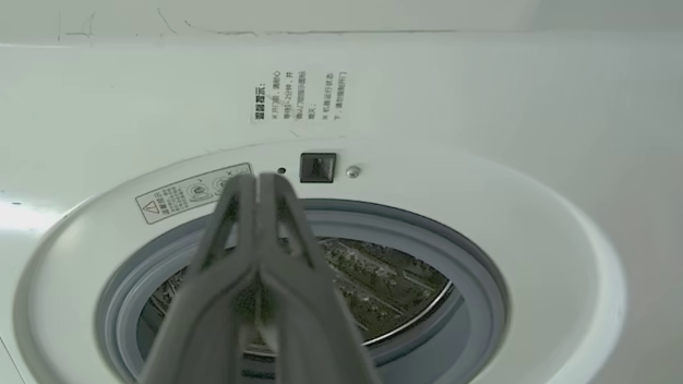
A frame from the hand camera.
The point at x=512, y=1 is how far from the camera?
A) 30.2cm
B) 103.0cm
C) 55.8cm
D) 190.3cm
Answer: A
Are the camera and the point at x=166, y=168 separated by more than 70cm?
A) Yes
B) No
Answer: B
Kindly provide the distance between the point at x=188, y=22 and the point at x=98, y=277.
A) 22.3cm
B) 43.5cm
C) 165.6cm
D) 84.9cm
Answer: A
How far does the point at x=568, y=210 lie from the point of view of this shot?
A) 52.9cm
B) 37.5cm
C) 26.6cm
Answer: B
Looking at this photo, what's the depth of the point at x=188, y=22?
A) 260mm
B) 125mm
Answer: A
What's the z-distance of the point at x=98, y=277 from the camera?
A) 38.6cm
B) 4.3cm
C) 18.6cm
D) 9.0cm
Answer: A
